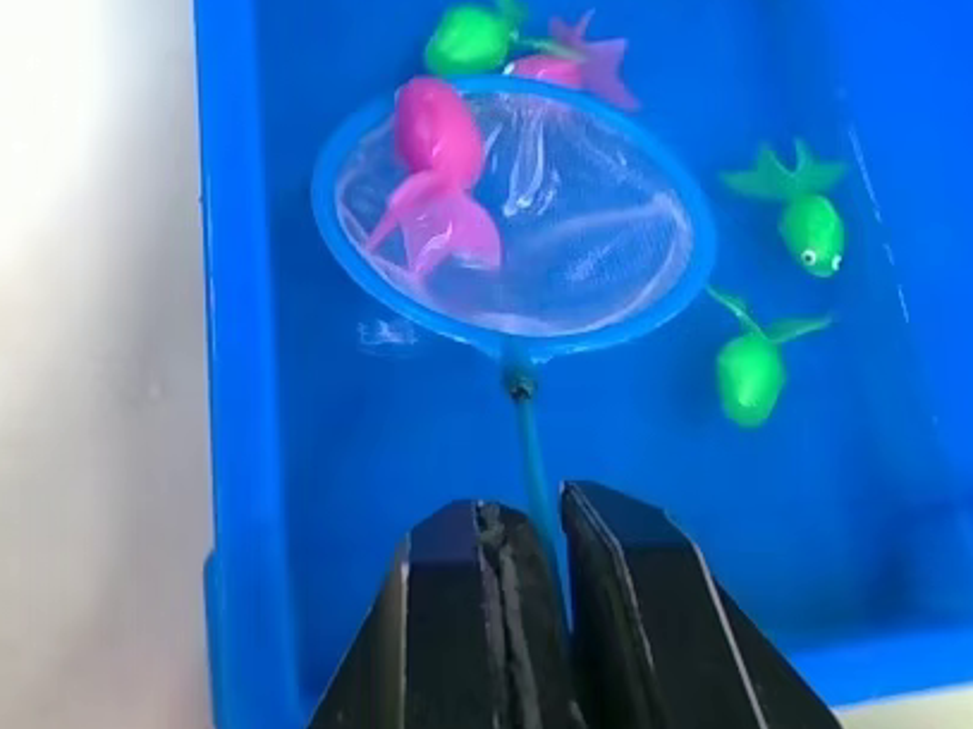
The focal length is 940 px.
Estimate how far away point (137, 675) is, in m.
0.19
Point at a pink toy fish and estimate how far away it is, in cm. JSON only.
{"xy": [436, 211], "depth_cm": 17.5}
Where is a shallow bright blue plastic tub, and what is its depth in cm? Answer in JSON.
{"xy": [945, 515], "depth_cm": 24.1}
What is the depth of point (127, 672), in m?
0.19
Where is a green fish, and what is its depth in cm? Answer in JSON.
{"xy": [809, 218], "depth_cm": 24.7}
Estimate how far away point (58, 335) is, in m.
0.21
